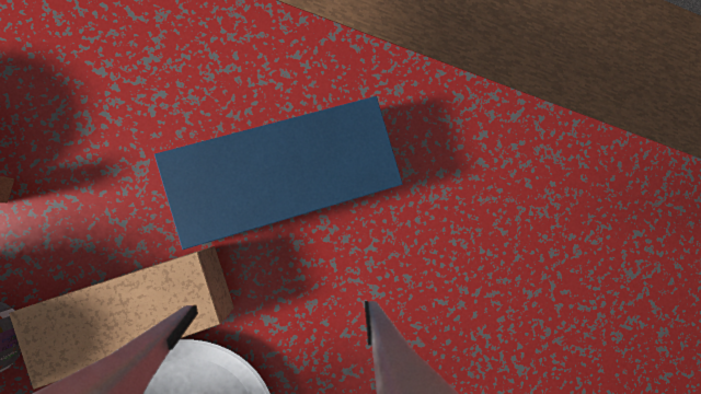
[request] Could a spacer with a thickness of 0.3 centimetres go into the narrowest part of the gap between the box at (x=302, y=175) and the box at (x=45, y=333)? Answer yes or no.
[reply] yes
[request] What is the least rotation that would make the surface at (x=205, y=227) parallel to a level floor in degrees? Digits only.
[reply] 0
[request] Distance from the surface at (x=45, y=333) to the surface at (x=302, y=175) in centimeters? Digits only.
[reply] 25.6
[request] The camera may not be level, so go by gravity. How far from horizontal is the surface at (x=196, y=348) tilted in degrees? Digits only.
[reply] 33
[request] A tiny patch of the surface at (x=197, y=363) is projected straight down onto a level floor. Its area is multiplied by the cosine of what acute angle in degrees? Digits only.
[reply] 2
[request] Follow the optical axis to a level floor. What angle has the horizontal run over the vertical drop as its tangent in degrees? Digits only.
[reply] 6
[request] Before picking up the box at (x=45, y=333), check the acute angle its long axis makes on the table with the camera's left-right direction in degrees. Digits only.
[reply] 18
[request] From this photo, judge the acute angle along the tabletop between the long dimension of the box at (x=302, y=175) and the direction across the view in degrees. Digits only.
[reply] 17
